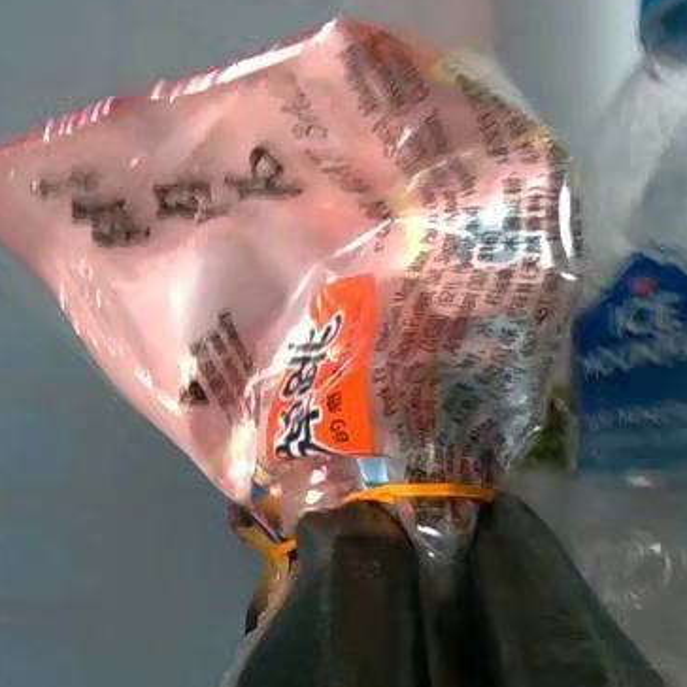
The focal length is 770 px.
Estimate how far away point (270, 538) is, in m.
0.105
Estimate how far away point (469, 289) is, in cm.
9.5
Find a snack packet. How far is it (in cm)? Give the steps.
Pixel: (310, 250)
Endpoints: (97, 361), (576, 197)
Apparent span = √((576 − 97)² + (361 − 197)²) = 506 px
Actual span ≈ 7.0 cm
Distance from the camera = focal length × actual span / apparent span = 770 × 7.0 / 506 = 10.7 cm
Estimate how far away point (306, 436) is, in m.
0.096
